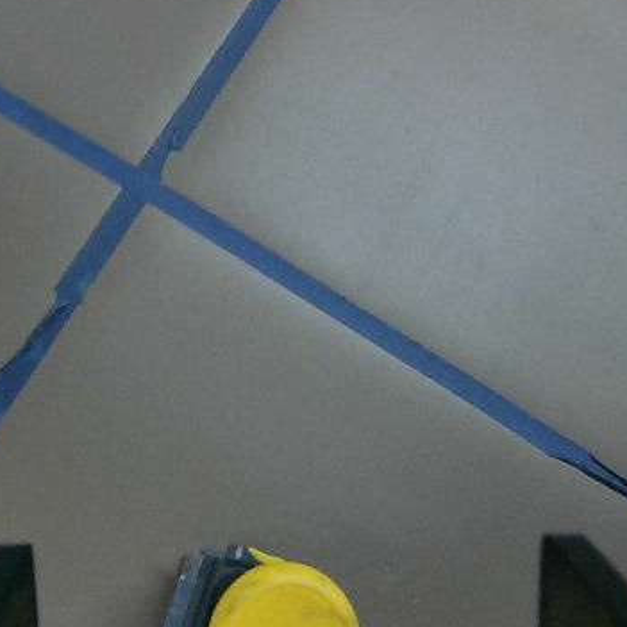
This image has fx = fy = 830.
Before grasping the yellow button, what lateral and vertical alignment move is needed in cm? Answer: 0.4 cm right, 3.6 cm down
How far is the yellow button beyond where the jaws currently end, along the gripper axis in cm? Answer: 4.2 cm
